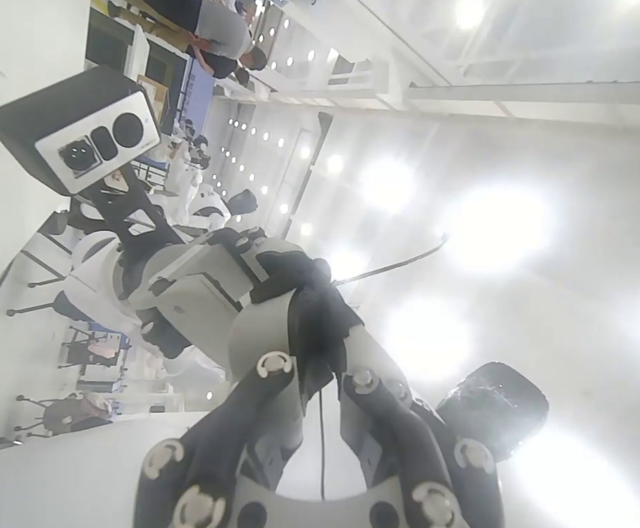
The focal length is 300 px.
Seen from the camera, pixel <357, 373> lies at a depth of 0.1 meters.
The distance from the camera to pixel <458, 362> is 4.0 meters.
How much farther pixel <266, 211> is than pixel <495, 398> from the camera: 6.1 meters.
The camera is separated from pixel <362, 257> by 5.4 meters.
